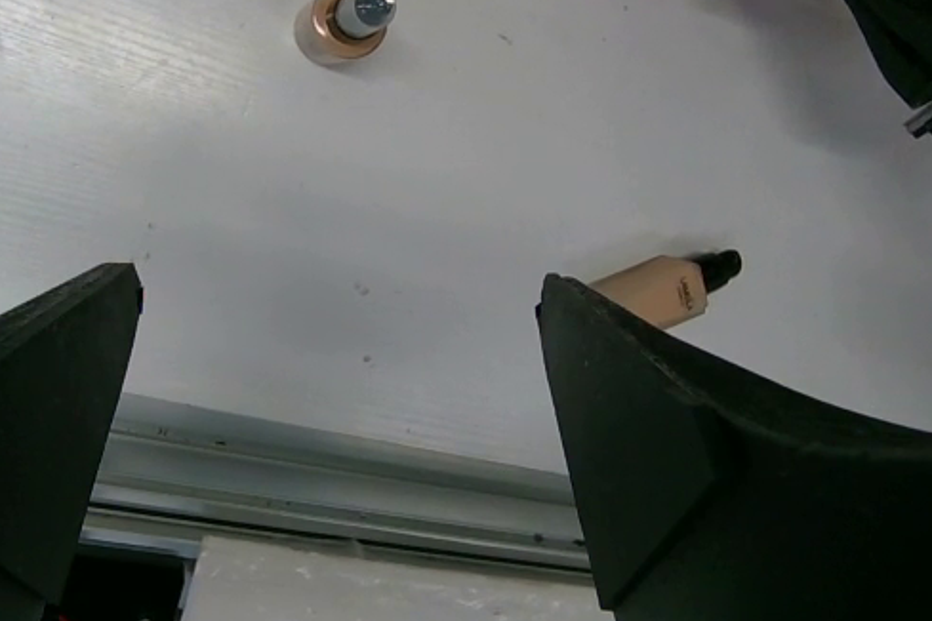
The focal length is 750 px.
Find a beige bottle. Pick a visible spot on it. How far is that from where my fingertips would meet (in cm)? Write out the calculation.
Where the fingertips would meet: pixel (333, 286), depth ≈ 14.9 cm
Beige bottle: pixel (666, 290), depth ≈ 42.7 cm
Ahead = object depth - fingertip depth = 42.7 - 14.9 = 27.8 cm
Right of the fingertips ≈ 17.9 cm
Down from the fingertips ≈ 3.3 cm
Total distance = √(ahead² + right² + down²) = √(27.8² + 17.9² + 3.3²) = 33.2 cm
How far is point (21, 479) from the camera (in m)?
0.102
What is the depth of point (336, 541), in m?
0.434
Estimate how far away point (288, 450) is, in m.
0.420
